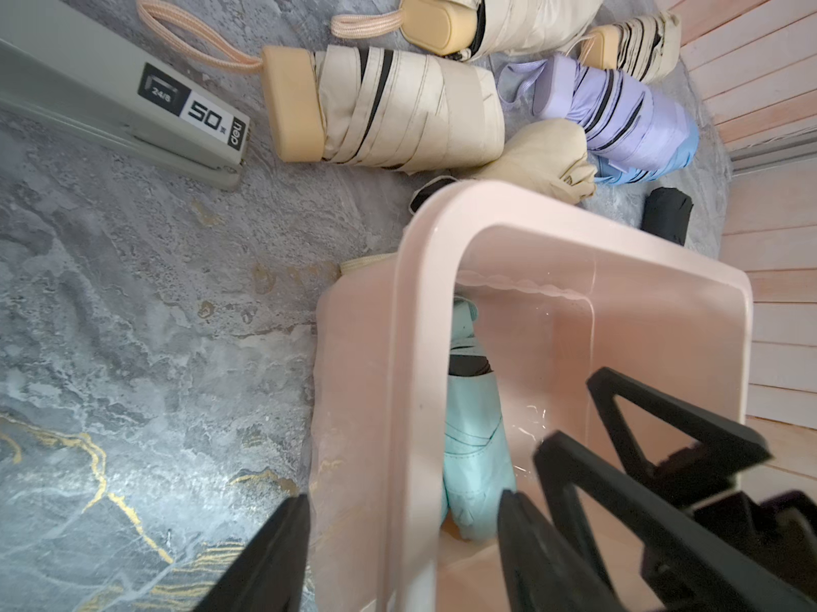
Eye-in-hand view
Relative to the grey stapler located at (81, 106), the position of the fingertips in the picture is lower.
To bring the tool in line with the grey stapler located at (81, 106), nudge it left.
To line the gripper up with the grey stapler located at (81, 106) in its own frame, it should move 12.7 cm left and 9.5 cm up.
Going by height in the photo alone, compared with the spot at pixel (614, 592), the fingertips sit higher.
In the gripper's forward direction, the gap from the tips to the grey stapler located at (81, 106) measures 9.3 cm.
